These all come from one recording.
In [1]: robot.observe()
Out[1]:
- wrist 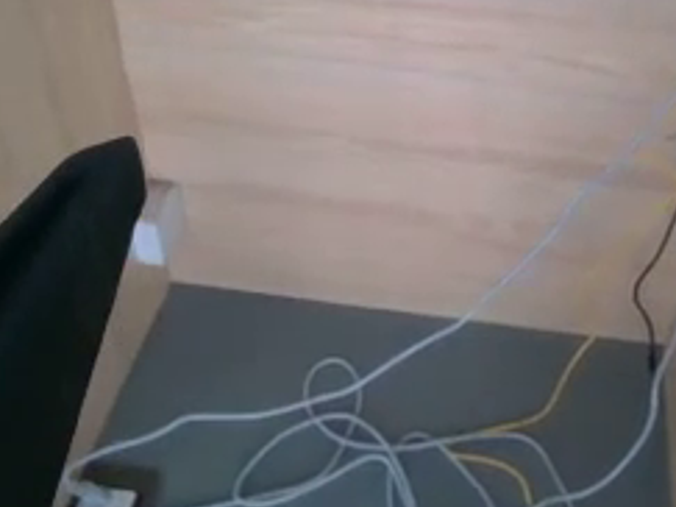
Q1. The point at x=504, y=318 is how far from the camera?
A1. The point at x=504, y=318 lies at roughly 1.29 meters from the camera.

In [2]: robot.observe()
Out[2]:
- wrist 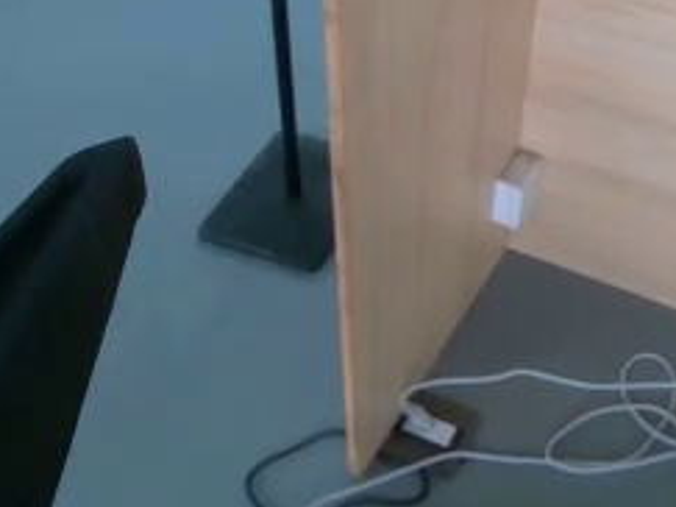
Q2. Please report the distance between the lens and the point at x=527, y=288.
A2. The camera sees the point at x=527, y=288 at a depth of 1.35 meters.

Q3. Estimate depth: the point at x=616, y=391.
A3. The point at x=616, y=391 lies at roughly 1.23 meters from the camera.

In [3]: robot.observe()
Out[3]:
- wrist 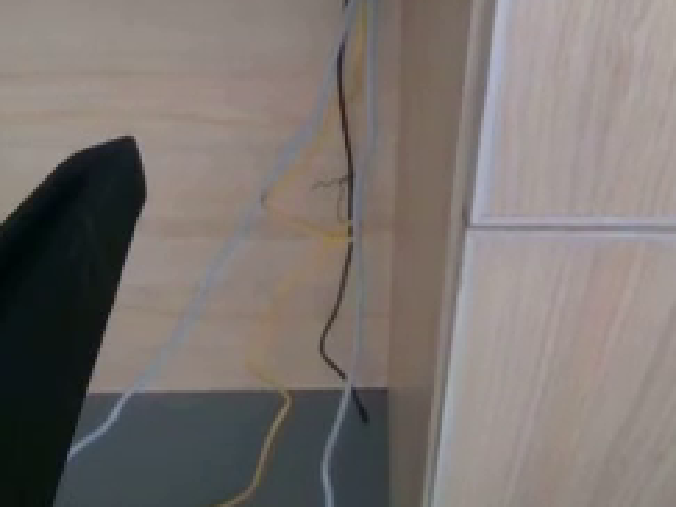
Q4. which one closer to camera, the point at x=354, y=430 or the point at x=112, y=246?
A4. For the point at x=354, y=430 versus the point at x=112, y=246, closer to the camera is the point at x=112, y=246.

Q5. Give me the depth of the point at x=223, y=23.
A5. In camera coordinates, the point at x=223, y=23 has a depth of 0.84 meters.

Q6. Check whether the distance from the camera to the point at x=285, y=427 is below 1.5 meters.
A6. yes

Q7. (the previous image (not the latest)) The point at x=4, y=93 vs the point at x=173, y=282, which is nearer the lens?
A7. Of the point at x=4, y=93 and the point at x=173, y=282, the shallower in depth is the point at x=173, y=282.

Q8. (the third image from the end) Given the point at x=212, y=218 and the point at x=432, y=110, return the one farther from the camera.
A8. Of the point at x=212, y=218 and the point at x=432, y=110, the more distant from the viewpoint is the point at x=212, y=218.

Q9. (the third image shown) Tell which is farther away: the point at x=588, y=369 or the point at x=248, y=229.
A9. Of the point at x=588, y=369 and the point at x=248, y=229, the one sitting further away is the point at x=248, y=229.

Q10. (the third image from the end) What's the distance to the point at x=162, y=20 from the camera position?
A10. The point at x=162, y=20 lies at roughly 1.06 meters from the camera.

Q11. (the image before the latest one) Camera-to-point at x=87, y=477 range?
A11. The camera is separated from the point at x=87, y=477 by 1.21 meters.

